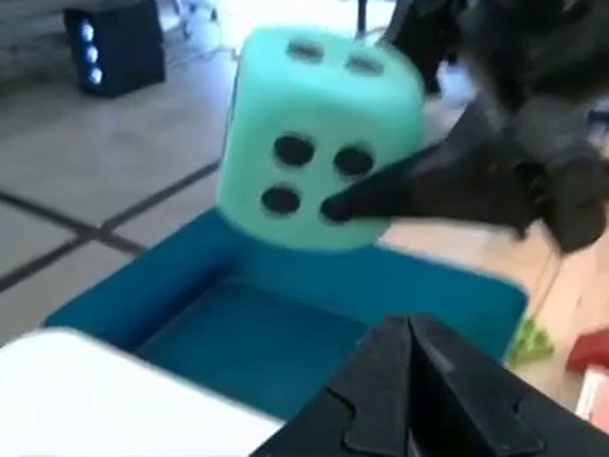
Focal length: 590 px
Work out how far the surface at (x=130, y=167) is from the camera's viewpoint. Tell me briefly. The surface at (x=130, y=167) lies at roughly 2741 millimeters from the camera.
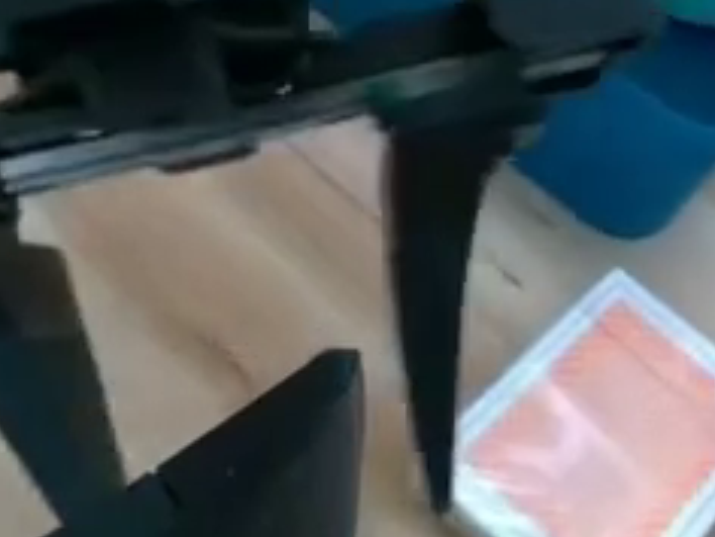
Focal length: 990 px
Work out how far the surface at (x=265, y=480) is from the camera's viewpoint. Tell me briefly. The surface at (x=265, y=480) lies at roughly 76 millimeters from the camera.
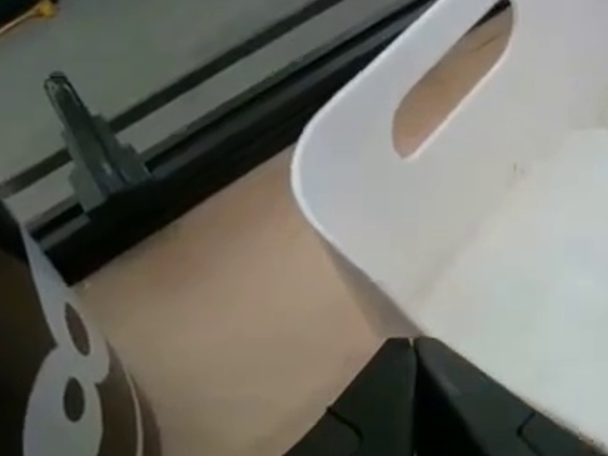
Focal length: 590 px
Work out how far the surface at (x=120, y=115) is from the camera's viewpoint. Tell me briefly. The surface at (x=120, y=115) lies at roughly 1806 millimeters from the camera.
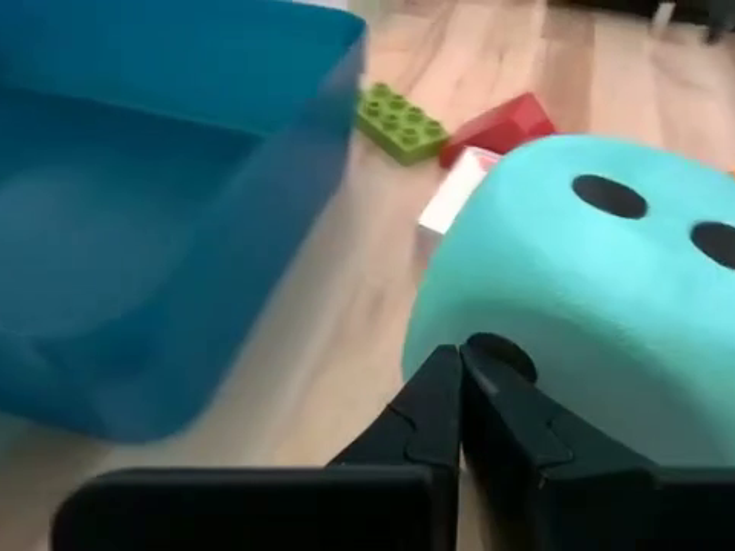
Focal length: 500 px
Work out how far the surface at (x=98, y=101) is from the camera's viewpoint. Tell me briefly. The surface at (x=98, y=101) lies at roughly 289 millimeters from the camera.
